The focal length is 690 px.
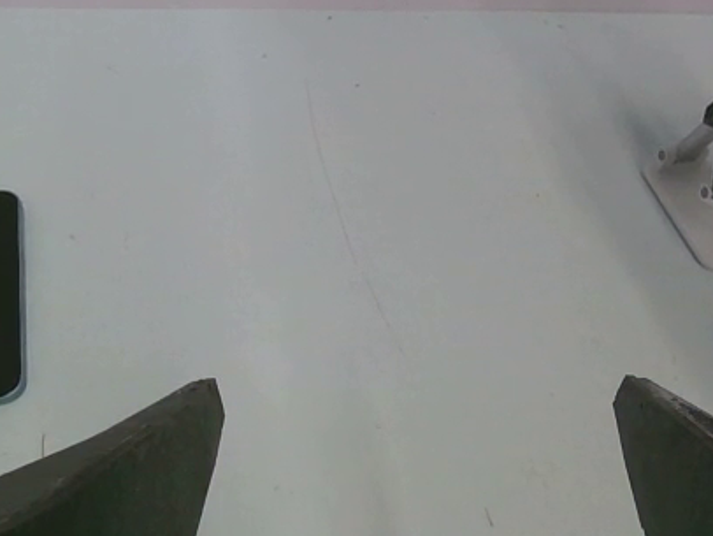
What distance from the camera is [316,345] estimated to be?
0.422 m

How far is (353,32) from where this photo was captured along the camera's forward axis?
0.612 metres

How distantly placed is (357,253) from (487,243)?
0.309 feet

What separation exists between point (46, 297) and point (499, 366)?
0.276m

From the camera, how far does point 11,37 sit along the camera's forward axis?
1.827 feet

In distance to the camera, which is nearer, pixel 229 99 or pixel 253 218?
pixel 253 218

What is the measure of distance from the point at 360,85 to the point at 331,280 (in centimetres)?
19.9

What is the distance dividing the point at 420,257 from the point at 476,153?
0.389 ft

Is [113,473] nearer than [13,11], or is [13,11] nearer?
[113,473]

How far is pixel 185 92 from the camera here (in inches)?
21.33

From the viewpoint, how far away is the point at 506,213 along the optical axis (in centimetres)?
50.4

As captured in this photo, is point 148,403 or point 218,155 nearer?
point 148,403

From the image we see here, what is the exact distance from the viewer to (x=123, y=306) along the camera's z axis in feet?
1.393

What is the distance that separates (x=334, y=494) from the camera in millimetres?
368

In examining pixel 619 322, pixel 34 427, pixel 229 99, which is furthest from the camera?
pixel 229 99

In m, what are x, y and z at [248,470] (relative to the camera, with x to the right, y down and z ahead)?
(-0.058, 0.109, 0.372)

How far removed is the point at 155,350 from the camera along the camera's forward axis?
410mm

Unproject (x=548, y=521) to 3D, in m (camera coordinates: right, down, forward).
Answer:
(0.108, 0.142, 0.370)

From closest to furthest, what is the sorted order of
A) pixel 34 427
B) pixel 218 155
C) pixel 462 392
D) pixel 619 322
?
pixel 34 427 → pixel 462 392 → pixel 619 322 → pixel 218 155

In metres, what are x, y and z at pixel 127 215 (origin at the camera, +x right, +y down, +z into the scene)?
(-0.148, -0.034, 0.466)

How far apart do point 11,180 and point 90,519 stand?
0.433 m

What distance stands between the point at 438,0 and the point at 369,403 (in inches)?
16.15

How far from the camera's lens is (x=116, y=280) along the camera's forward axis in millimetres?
435
